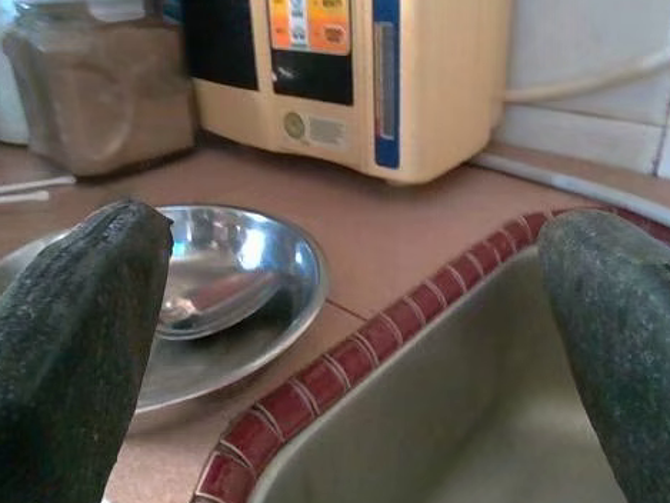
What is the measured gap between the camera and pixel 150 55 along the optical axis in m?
0.413

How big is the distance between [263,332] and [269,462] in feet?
0.191

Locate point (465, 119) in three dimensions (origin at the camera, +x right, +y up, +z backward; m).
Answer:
(0.085, 0.087, -0.372)

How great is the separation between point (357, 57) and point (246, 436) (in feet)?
0.740

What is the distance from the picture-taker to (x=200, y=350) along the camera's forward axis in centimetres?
25.3

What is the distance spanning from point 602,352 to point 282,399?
170mm

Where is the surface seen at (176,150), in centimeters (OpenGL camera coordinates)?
(-12.9, 8.2, -45.9)

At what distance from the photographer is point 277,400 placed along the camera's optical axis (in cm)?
23.3

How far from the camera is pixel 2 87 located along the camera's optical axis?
0.481 metres

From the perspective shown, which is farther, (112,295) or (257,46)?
(257,46)

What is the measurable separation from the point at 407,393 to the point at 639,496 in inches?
8.26

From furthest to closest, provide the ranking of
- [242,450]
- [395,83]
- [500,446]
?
1. [500,446]
2. [395,83]
3. [242,450]

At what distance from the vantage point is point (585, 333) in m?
0.085

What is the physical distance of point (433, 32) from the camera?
31.8 centimetres

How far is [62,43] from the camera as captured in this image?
37.8 centimetres

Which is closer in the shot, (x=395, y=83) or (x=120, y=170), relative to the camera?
(x=395, y=83)

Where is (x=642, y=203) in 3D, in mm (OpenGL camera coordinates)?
(190, 30, -357)

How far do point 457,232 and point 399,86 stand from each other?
95 mm

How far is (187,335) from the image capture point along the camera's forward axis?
0.249 meters

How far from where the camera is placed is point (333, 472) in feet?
0.809

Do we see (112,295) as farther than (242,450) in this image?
No

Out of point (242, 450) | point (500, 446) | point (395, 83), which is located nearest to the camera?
point (242, 450)

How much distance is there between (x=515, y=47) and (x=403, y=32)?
16.7 cm
